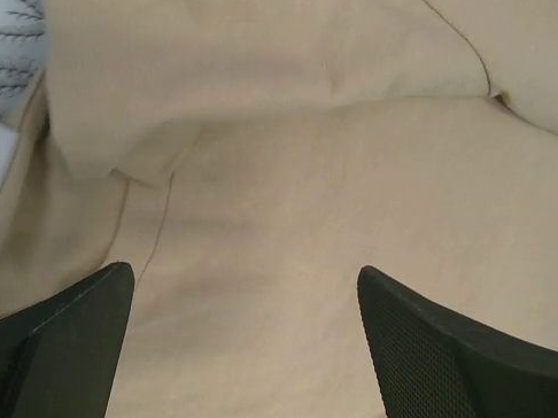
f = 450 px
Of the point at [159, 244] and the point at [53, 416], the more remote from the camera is the point at [159, 244].
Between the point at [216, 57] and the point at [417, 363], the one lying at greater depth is the point at [216, 57].
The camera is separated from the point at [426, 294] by 10 in.
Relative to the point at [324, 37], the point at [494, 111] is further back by 2 in.
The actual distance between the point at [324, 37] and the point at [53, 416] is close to 7 in.
